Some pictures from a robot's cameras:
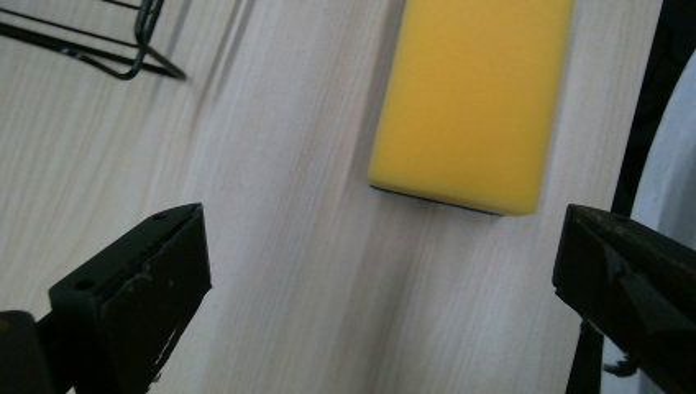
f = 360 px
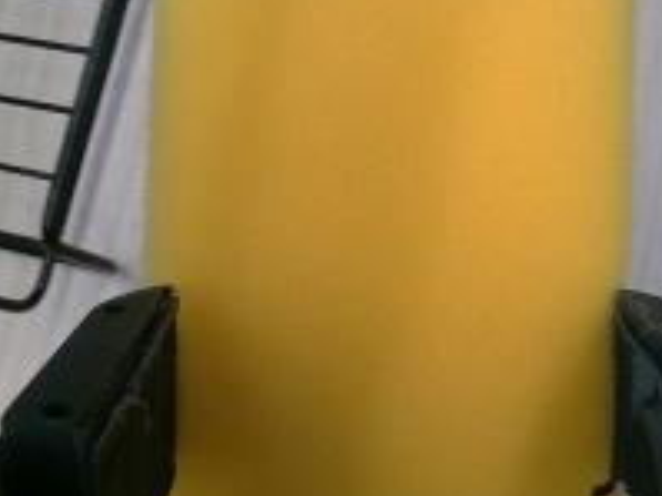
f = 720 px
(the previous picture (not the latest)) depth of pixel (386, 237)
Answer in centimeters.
17.5
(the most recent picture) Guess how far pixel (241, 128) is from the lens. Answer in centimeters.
10.0
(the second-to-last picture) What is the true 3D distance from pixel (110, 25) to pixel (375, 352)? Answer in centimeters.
22.9
